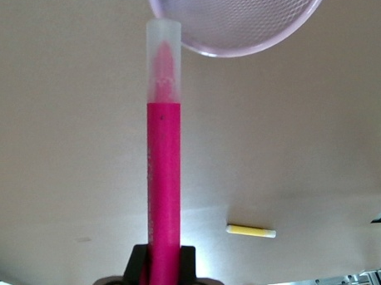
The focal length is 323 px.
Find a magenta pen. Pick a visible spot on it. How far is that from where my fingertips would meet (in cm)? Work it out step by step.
Where the fingertips would meet: at (166, 265), depth ≈ 16.4 cm
Magenta pen: at (164, 164), depth ≈ 13.8 cm
Ahead = object depth - fingertip depth = 13.8 - 16.4 = -2.6 cm
Right of the fingertips ≈ 0.1 cm
Down from the fingertips ≈ -5.3 cm
Total distance = √(ahead² + right² + down²) = √((-2.6)² + 0.1² + (-5.3)²) = 5.9 cm
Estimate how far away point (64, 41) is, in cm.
27.5
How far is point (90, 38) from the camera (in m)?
0.275
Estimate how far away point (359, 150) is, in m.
0.465
